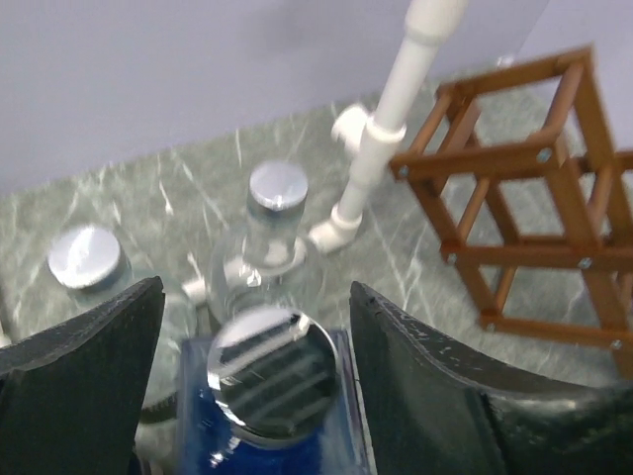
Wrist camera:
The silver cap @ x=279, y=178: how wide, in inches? 1.2 in
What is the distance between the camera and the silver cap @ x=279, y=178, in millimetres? 235 mm
